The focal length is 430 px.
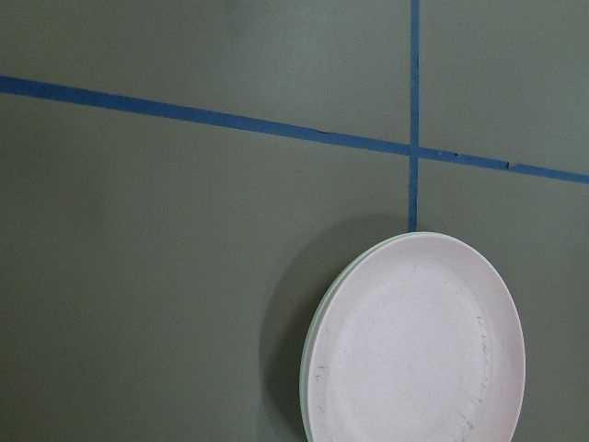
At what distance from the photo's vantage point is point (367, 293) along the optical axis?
1.121 feet

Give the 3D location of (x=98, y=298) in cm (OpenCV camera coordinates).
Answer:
(-12.6, 4.8, 27.5)

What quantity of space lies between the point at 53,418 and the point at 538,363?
0.45 m

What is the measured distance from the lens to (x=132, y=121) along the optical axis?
285 millimetres

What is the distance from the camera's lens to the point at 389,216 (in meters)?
0.37

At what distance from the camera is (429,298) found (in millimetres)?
370

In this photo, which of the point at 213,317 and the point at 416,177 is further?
the point at 416,177

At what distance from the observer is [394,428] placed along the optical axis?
0.35 m

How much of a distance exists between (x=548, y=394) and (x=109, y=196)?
18.70 inches

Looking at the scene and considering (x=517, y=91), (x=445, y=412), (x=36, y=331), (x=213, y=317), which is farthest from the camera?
(x=517, y=91)

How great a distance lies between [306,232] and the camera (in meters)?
0.34

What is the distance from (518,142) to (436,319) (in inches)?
8.35

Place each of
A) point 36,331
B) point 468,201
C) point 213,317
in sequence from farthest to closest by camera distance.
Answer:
point 468,201
point 213,317
point 36,331

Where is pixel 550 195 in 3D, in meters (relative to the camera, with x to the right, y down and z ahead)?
(0.278, -0.030, 0.464)

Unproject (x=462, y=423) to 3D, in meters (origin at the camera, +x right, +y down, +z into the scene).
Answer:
(0.148, 0.176, 0.378)

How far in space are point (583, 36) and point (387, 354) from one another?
44.4 centimetres

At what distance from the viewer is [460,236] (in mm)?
407

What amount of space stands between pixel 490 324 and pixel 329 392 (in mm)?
172

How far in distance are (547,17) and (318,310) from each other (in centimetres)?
42.1

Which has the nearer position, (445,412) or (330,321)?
(330,321)

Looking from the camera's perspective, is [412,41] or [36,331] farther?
[412,41]

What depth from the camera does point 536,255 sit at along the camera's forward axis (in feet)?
1.48

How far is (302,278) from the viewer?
33.5 cm
